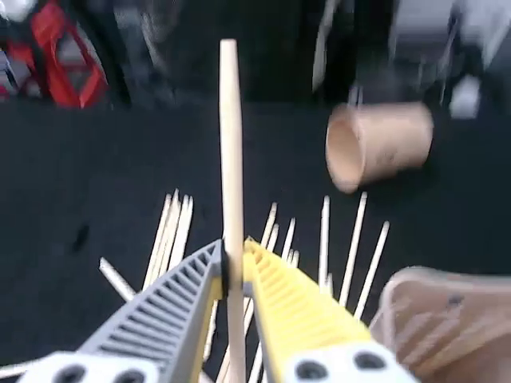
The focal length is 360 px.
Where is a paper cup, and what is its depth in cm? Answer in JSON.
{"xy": [375, 151], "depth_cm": 34.7}
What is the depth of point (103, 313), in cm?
36.5
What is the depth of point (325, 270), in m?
0.352
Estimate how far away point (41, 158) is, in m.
0.538
